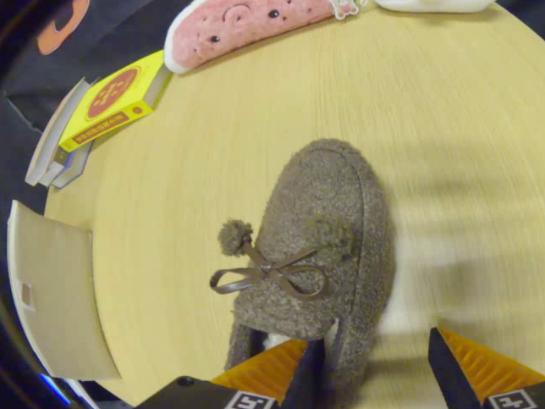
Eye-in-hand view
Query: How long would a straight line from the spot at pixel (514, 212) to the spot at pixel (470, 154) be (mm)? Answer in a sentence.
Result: As the crow flies, the spot at pixel (514, 212) to the spot at pixel (470, 154) is 64 millimetres.
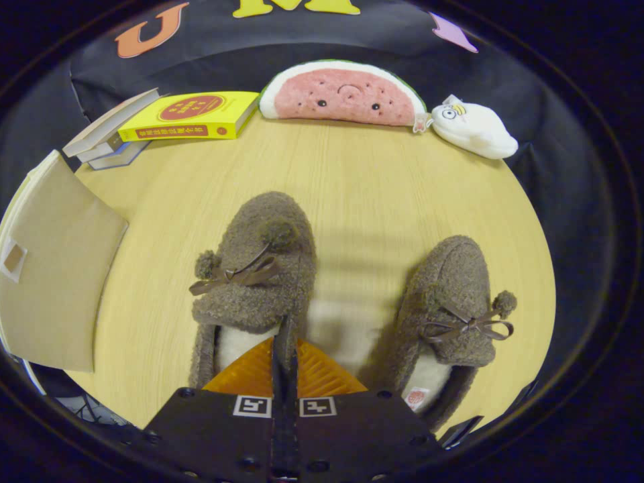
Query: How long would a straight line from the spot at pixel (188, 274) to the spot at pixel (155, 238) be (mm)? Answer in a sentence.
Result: As the crow flies, the spot at pixel (188, 274) to the spot at pixel (155, 238) is 80 millimetres.
